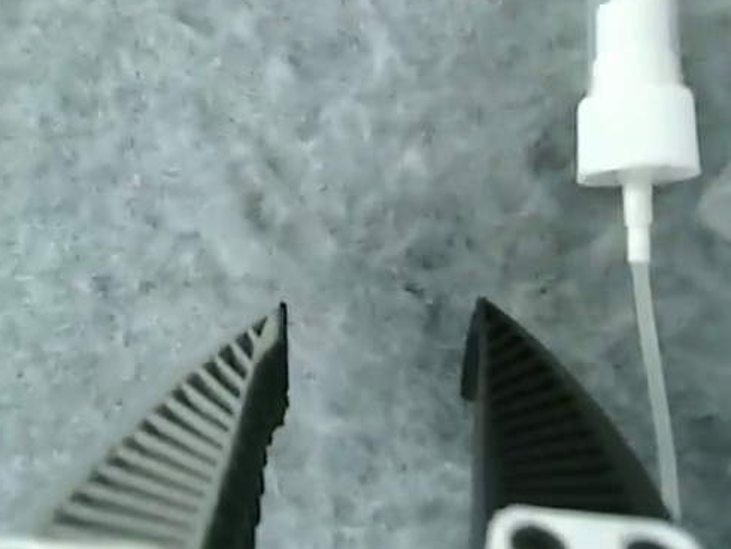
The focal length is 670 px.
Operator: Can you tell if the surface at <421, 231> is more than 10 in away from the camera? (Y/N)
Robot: N
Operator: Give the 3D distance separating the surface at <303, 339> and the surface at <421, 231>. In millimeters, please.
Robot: approx 35 mm
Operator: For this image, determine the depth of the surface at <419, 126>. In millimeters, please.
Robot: 146 mm or so.
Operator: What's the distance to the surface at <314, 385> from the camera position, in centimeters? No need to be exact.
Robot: Maybe 15 cm.
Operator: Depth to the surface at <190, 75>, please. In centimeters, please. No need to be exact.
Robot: Around 16 cm.
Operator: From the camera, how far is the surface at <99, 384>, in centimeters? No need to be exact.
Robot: Close to 16 cm.
